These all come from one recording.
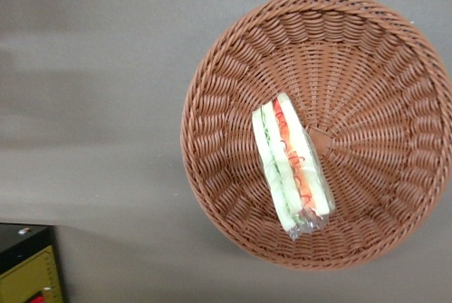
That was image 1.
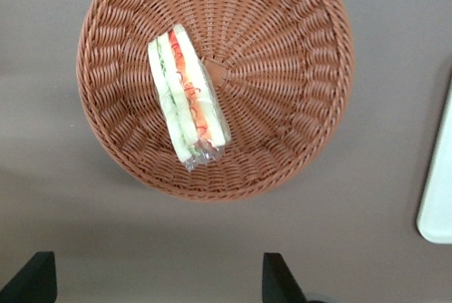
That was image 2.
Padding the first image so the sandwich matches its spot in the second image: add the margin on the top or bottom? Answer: bottom
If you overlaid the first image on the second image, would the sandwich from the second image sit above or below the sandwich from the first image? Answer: above
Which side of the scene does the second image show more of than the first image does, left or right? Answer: right
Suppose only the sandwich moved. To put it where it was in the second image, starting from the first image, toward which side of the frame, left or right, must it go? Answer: left
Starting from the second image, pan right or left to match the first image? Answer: left
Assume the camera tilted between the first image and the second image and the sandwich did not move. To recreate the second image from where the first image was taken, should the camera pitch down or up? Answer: down
